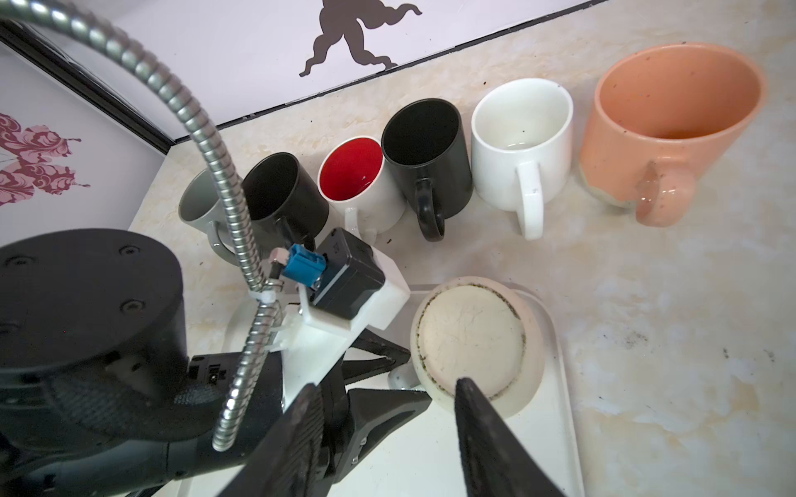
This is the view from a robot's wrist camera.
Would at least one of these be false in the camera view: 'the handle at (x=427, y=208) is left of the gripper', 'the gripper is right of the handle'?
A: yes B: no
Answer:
A: yes
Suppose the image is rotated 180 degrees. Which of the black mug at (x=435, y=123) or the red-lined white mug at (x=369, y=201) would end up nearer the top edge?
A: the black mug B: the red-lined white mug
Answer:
B: the red-lined white mug
